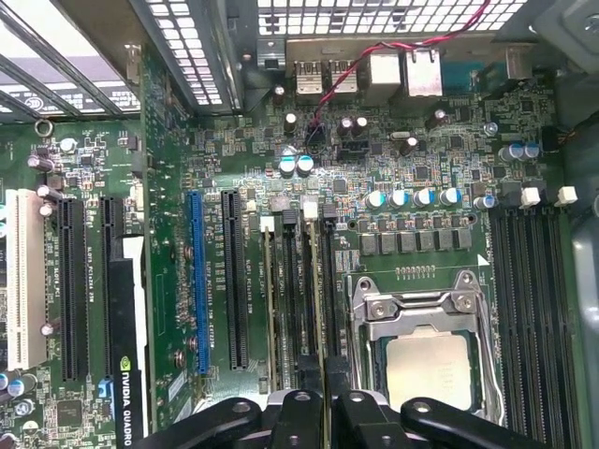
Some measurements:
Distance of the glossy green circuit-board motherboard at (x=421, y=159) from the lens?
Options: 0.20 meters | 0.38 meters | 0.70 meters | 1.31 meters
0.20 meters
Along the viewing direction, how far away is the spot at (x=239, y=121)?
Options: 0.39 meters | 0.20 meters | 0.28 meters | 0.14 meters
0.20 meters
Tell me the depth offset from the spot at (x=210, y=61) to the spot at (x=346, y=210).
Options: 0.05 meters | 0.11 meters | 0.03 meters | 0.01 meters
0.05 meters
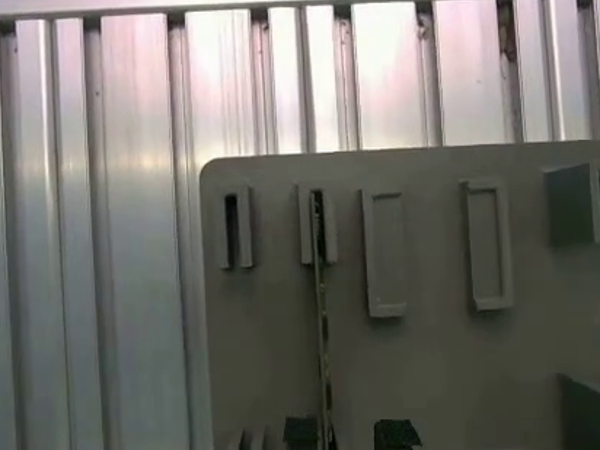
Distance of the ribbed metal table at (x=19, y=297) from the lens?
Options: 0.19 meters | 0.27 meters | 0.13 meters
0.27 meters
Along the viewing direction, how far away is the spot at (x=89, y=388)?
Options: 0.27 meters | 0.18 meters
0.27 meters
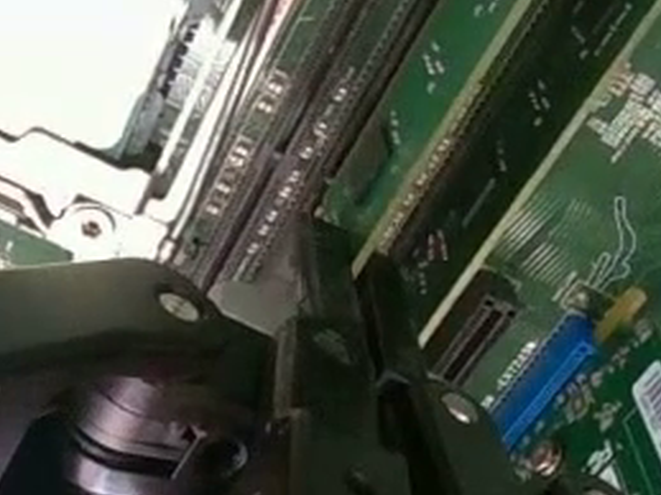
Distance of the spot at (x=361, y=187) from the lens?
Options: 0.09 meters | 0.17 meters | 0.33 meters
0.17 meters
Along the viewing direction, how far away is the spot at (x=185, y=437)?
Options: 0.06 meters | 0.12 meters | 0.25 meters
0.12 meters
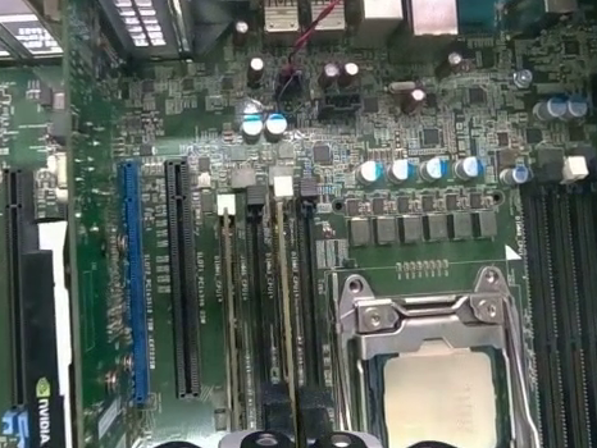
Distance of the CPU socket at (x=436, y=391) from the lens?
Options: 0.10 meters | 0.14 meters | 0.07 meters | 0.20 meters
0.20 meters
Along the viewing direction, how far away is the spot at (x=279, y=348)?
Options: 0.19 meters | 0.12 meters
0.19 meters
